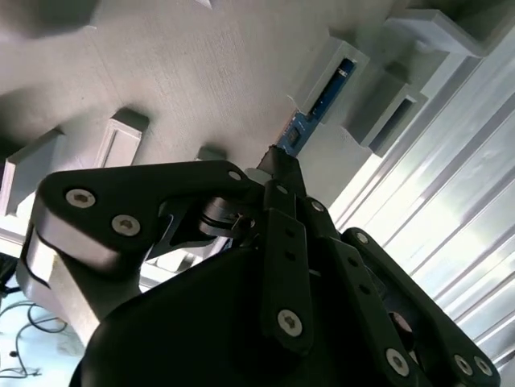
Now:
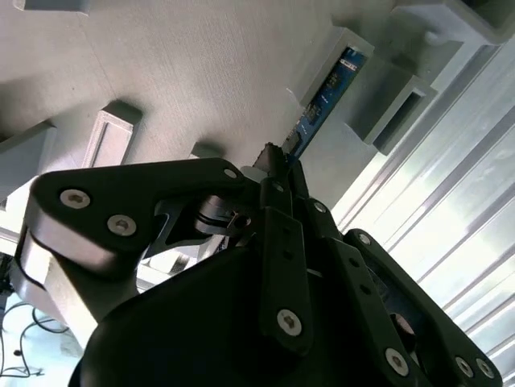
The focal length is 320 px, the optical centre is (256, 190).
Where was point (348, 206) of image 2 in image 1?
[345, 205]
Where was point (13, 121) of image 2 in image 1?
[23, 129]
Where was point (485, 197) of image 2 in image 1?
[473, 193]
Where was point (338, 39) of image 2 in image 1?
[336, 51]
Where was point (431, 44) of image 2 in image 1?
[421, 52]
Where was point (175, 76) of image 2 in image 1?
[181, 84]
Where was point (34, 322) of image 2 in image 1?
[29, 323]
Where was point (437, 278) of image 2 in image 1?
[430, 270]
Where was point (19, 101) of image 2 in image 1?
[29, 111]
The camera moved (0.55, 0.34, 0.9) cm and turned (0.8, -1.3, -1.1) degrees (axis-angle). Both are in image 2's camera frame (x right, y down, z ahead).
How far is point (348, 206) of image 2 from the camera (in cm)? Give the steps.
Same point in image 1: (345, 205)
Lens distortion: small
With the camera's turn undone = (345, 205) rotated by (-0.8, 1.3, 1.1) degrees = (353, 211)
Shift in x = 353 - 348 = 5 px, too small to triangulate
Estimated depth: about 20.0 cm
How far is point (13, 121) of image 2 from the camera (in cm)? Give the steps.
Same point in image 1: (23, 129)
Lens distortion: small
With the camera's turn undone = (23, 129) rotated by (-0.8, 1.3, 1.1) degrees = (36, 130)
Shift in x = 36 - 13 = 23 px
Pixels from centre = 36 - 256 = -220 px
Depth = (focal length * move right - pixels from centre * move ahead) / shift = (320 * 0.55 - (-220) * 0.9) / 23 = (176 - (-198)) / 23 = 374 / 23 = 16.3 cm
